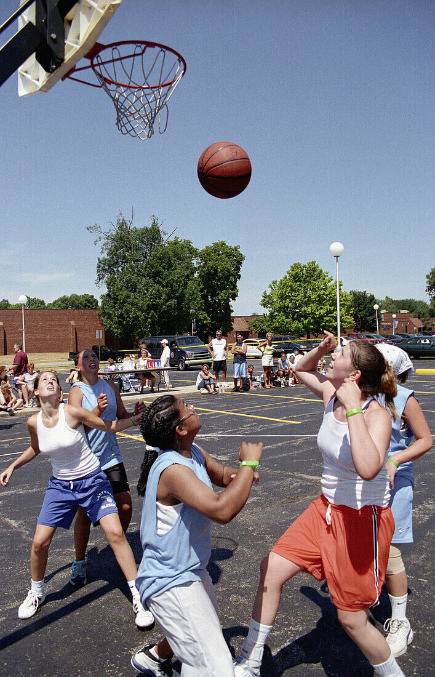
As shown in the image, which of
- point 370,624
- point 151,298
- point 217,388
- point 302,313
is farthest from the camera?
point 302,313

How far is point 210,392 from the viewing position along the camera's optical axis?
17188 millimetres

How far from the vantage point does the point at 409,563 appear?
163 inches

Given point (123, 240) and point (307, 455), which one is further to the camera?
point (123, 240)

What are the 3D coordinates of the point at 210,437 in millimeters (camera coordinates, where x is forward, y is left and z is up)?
(9555, 137, -1839)

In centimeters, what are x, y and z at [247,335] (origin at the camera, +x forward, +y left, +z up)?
(7906, -452, 52)

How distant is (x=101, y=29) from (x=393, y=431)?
322 centimetres

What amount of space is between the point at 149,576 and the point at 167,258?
138 ft

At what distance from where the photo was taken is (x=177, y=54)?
255 inches

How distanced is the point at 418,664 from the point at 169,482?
1834 millimetres

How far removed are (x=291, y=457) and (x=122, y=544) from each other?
451cm

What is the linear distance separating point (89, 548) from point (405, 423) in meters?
3.14

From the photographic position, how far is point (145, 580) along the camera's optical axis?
242 cm

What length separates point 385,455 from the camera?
8.14 feet

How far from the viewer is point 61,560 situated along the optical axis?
454 centimetres

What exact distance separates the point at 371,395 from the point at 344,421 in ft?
0.67

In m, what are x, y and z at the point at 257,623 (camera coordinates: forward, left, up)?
(2.63, -0.20, -1.45)

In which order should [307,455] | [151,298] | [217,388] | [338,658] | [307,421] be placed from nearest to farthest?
[338,658]
[307,455]
[307,421]
[217,388]
[151,298]

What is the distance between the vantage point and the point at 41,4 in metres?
3.40

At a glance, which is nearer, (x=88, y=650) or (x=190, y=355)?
(x=88, y=650)

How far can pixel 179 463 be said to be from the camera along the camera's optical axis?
240cm

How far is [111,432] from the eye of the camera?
402cm

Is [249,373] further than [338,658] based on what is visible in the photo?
Yes
